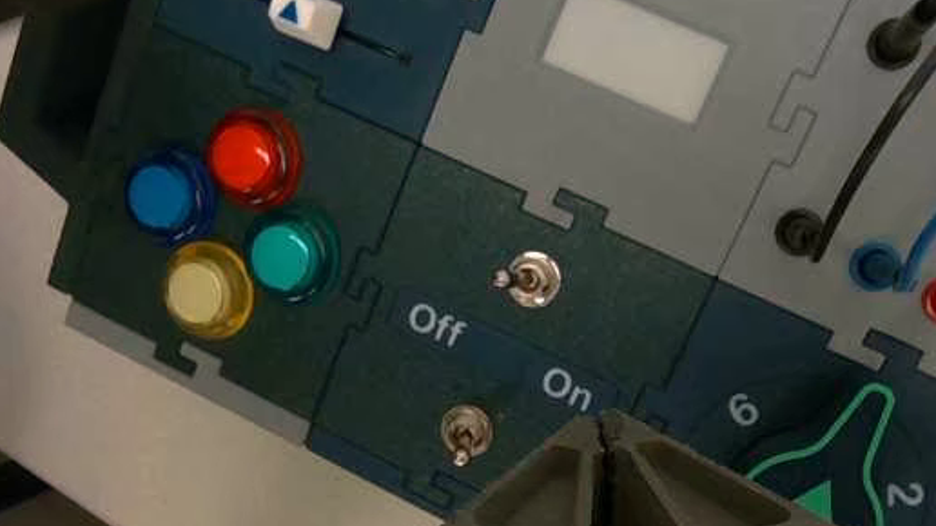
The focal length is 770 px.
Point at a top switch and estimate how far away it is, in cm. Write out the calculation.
Position in the image: (305, 15)
Edge pixels: (271, 3), (338, 29)
Apparent size = sqrt((338 - 271)**2 + (29 - 3)**2) = 72 px
Physical size ~ 2.1 cm
Distance = focal length * physical size / apparent size = 770 * 2.1 / 72 = 22.5 cm
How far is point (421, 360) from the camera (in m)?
0.247
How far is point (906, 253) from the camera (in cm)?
21.4
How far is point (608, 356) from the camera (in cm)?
23.5
